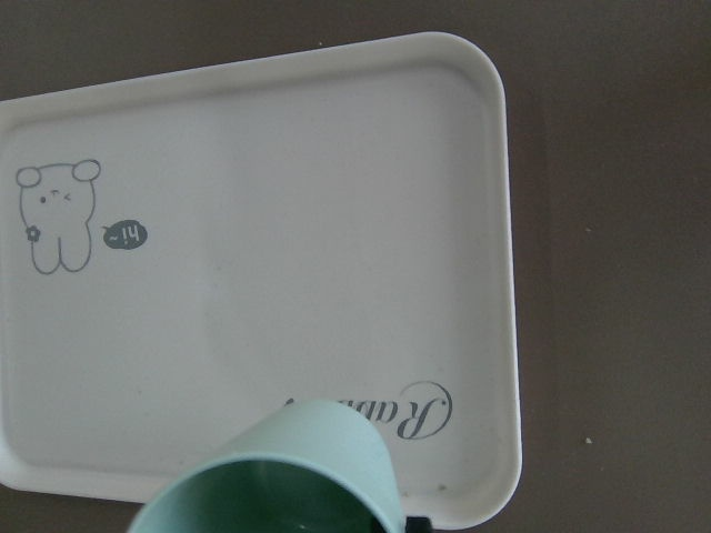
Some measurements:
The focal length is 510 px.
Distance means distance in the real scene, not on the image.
| line length the spot at column 76, row 168 to the spot at column 32, row 76 | 6.4 centimeters. |
| line length the spot at column 183, row 268 to the spot at column 377, row 362 | 11.5 centimeters. |
| line length the spot at column 351, row 451 to the spot at column 591, row 290 | 12.3 centimeters. |
| which nearer the spot at column 32, row 76 or the spot at column 377, row 362 | The spot at column 377, row 362. |
| viewer distance to the spot at column 183, row 268 | 27.4 centimeters. |
| more remote of the spot at column 591, row 290 and the spot at column 76, row 168 | The spot at column 76, row 168. |
| the spot at column 351, row 451 compared to the spot at column 289, row 37, nearer | The spot at column 351, row 451. |
